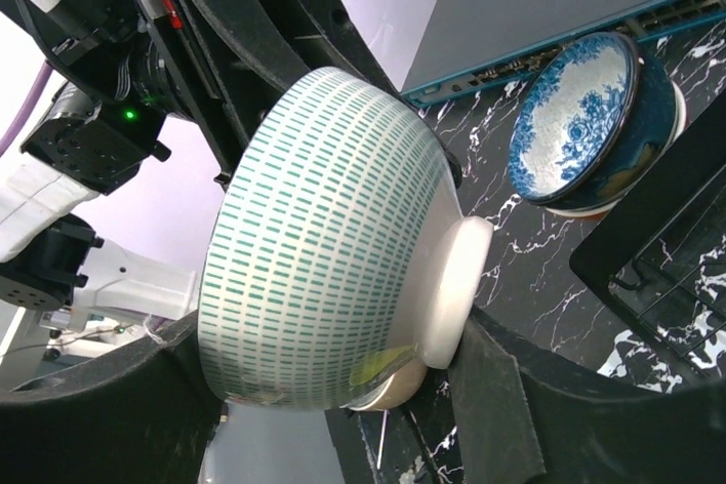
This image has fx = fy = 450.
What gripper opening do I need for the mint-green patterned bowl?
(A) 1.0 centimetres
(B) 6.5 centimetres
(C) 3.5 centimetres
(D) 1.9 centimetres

(B) 6.5 centimetres

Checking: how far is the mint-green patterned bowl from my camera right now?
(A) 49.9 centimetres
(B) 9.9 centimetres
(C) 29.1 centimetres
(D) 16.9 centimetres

(B) 9.9 centimetres

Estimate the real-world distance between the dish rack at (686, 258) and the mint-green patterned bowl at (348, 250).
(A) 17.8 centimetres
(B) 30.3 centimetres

(B) 30.3 centimetres

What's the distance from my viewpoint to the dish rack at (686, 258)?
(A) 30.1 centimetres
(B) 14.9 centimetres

(A) 30.1 centimetres

